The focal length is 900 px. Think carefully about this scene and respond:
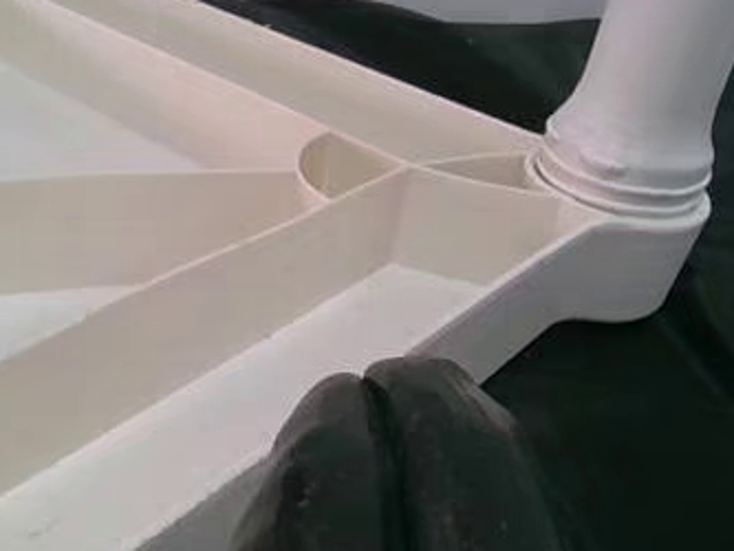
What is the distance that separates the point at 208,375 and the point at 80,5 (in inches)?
10.14

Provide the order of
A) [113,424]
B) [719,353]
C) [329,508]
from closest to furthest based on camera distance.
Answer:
[329,508] → [113,424] → [719,353]

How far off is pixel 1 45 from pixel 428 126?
0.190 metres

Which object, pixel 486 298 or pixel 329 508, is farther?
pixel 486 298

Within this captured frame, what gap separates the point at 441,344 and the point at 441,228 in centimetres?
6.3

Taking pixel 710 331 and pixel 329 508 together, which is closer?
pixel 329 508

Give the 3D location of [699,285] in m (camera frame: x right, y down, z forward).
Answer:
(0.115, 0.004, 0.322)

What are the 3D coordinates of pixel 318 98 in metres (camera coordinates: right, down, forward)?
(-0.018, -0.064, 0.325)

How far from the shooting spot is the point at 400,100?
305 mm

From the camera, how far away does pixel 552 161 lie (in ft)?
0.864

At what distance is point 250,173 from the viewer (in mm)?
247

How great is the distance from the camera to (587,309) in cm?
27.1

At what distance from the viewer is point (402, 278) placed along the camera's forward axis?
25.0cm

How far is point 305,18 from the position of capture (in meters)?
0.476

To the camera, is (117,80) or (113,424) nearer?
(113,424)

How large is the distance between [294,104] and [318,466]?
273mm

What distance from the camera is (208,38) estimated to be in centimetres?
36.0

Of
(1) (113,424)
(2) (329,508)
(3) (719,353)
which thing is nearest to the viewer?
(2) (329,508)

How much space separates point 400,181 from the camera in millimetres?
247

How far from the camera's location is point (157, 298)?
191mm

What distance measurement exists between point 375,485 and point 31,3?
0.331m

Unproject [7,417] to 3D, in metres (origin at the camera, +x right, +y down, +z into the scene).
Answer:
(-0.069, 0.027, 0.166)

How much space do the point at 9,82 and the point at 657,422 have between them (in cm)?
27.1
